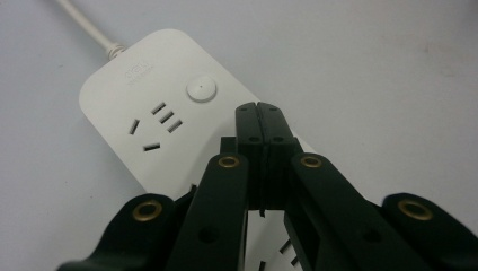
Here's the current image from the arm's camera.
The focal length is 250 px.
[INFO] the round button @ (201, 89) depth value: 0.12 metres
